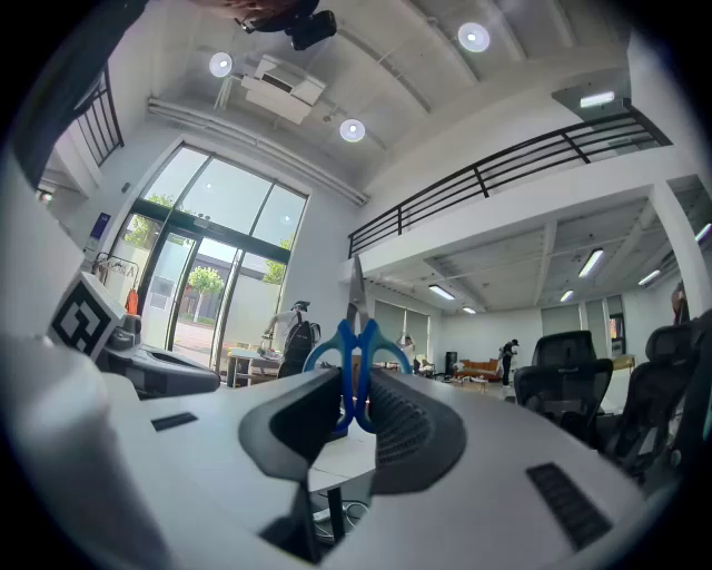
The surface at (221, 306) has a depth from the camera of 249.2 cm.
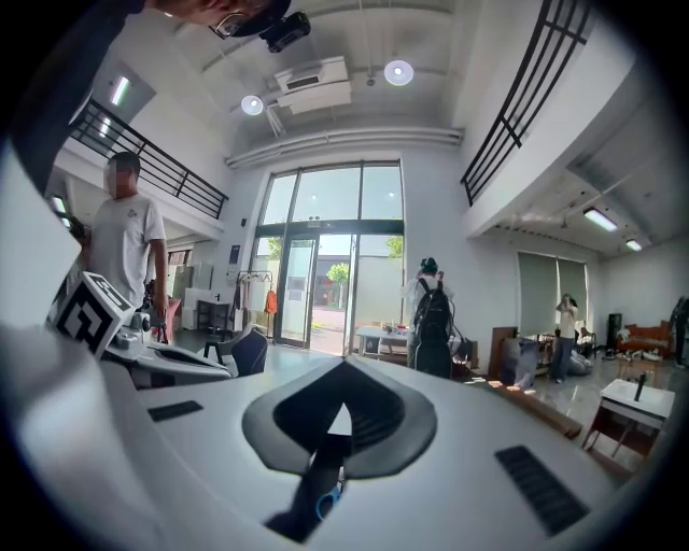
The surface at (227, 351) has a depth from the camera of 114.4 cm.
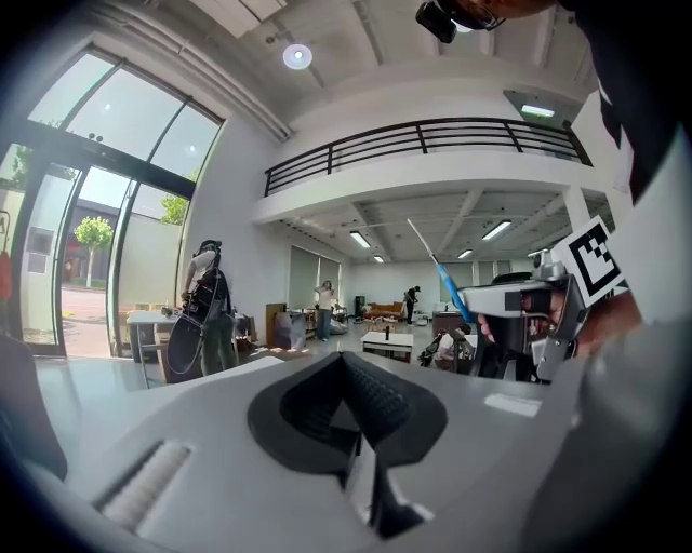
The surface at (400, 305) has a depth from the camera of 498.9 cm.
